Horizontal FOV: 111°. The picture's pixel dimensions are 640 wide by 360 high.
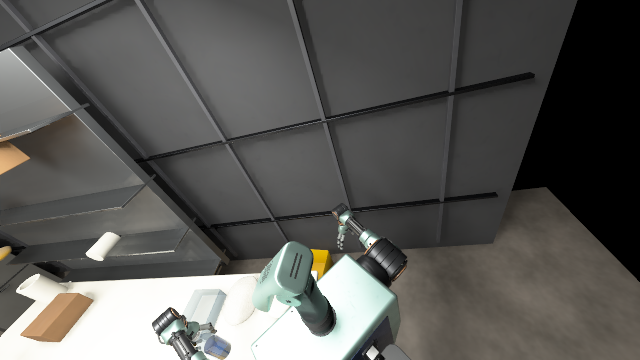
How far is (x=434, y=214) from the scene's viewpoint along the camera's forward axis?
183.2 cm

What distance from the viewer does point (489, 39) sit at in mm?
1045

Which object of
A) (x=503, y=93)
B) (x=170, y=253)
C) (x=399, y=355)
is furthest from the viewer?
(x=170, y=253)

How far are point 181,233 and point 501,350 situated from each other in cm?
234.6

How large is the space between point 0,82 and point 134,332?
5.046ft

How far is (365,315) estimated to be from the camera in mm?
489

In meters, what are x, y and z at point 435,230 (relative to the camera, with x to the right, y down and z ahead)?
(1.008, 0.441, 1.959)

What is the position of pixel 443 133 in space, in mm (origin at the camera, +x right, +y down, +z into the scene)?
(753, -283, 1369)

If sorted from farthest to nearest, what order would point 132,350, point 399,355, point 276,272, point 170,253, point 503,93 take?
point 170,253 → point 132,350 → point 503,93 → point 399,355 → point 276,272

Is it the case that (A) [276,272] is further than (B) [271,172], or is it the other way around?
(B) [271,172]

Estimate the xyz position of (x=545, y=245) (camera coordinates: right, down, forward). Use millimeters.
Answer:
(1880, 546, 1873)

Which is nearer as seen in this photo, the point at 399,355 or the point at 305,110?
the point at 399,355

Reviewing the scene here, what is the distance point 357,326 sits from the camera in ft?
1.568

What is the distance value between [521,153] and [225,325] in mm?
2093

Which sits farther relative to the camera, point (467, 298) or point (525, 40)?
point (467, 298)

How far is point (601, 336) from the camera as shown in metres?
1.400

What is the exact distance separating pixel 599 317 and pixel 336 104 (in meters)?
2.192

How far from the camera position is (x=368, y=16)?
3.388 feet

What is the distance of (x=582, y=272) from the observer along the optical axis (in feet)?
5.474

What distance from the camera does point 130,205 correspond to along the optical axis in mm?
1598

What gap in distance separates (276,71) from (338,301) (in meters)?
1.158

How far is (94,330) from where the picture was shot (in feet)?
5.102

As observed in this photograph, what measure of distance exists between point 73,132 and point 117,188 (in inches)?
16.34
